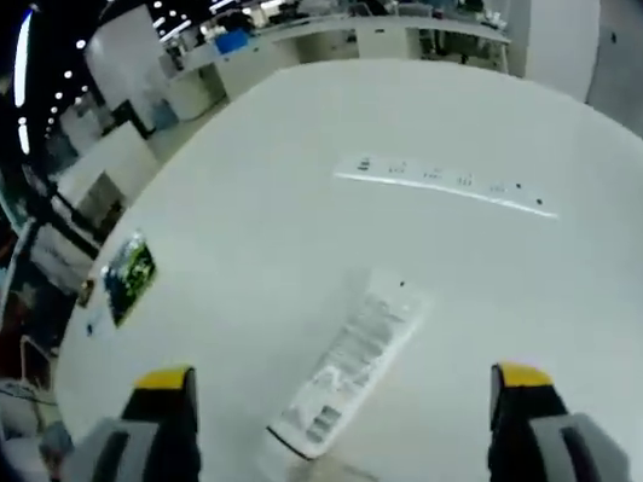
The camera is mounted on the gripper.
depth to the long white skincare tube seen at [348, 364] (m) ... 0.18
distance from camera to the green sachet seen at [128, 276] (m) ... 0.31
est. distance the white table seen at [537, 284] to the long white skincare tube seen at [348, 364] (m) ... 0.19
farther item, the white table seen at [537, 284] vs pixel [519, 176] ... pixel [519, 176]
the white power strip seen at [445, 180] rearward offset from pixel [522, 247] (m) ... 0.07
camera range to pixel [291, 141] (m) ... 0.39
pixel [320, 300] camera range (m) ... 0.22
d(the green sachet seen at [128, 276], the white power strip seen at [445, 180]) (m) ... 0.46
